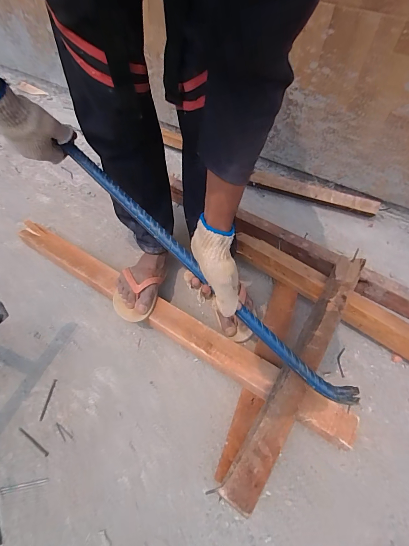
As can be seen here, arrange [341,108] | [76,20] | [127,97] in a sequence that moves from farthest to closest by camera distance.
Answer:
[341,108]
[127,97]
[76,20]

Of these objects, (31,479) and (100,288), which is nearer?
(31,479)

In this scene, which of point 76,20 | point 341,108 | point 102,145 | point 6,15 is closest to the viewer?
point 76,20

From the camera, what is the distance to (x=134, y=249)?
2.808 ft

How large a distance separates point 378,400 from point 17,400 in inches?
28.26

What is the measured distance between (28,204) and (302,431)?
3.047 feet

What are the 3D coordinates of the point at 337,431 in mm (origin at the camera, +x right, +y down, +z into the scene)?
(220, 263, 526)

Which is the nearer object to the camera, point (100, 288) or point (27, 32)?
point (100, 288)

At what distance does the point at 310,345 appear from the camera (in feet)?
1.89

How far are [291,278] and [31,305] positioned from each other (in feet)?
2.00

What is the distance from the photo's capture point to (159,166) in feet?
2.08

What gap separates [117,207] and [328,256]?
51.0 centimetres

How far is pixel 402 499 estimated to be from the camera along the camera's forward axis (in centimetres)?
54.2

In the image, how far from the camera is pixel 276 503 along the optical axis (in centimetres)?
53.2

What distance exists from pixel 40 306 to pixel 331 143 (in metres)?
0.86

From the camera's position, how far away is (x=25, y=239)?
2.713 ft

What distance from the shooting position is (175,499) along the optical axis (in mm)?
530

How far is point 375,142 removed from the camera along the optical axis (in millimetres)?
807

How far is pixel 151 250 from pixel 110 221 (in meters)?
0.26

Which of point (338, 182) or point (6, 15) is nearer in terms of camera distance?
point (338, 182)

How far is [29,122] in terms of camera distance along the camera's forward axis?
464 millimetres

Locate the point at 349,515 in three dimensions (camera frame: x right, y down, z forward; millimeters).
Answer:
(241, 404, 528)

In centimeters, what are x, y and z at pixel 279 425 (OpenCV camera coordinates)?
(11.9, 24.3, 50.3)
